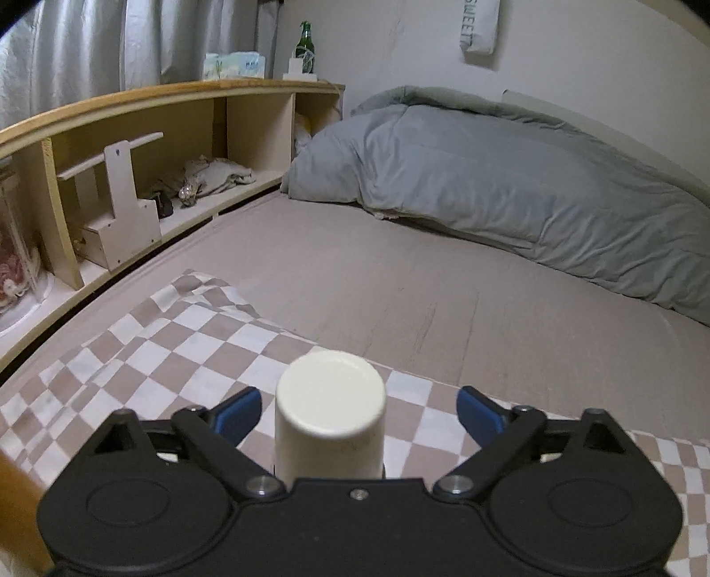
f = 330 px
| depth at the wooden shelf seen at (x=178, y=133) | 71.5cm |
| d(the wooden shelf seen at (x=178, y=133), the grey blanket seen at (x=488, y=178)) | 82.8cm |
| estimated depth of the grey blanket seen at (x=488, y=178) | 70.4cm |
